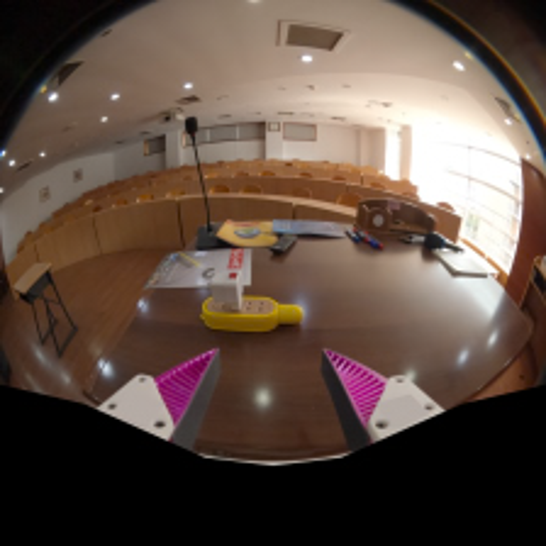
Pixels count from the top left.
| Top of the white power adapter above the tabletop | 3.9 inches |
